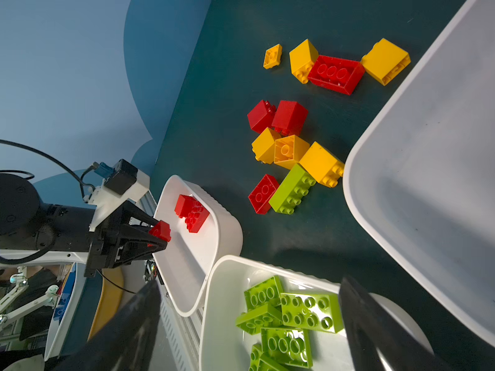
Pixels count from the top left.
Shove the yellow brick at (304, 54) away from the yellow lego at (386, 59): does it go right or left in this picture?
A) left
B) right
A)
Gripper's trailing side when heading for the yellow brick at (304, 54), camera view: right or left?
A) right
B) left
B)
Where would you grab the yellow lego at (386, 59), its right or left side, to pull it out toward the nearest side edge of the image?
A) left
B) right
B)
